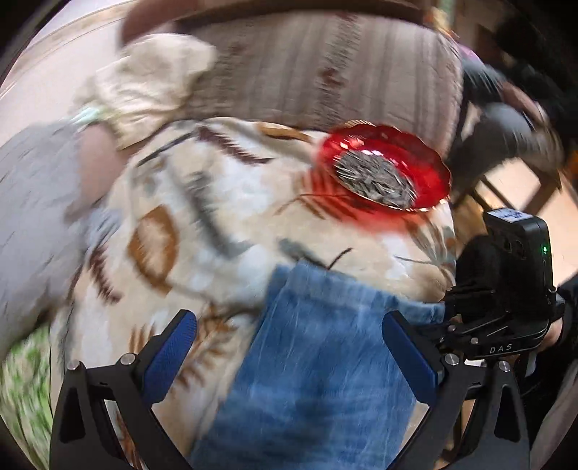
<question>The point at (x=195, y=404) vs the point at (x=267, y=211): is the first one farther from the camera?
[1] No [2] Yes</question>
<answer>1</answer>
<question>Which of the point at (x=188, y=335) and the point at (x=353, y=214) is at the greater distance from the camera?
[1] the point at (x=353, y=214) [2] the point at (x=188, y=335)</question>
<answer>1</answer>
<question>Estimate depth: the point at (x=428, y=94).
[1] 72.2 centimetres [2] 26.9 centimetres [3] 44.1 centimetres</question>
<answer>2</answer>
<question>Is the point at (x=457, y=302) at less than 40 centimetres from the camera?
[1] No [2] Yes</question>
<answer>2</answer>
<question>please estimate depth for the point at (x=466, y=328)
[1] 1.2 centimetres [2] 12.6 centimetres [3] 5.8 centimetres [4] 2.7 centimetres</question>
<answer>2</answer>
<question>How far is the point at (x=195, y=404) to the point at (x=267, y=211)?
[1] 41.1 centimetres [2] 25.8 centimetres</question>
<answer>2</answer>
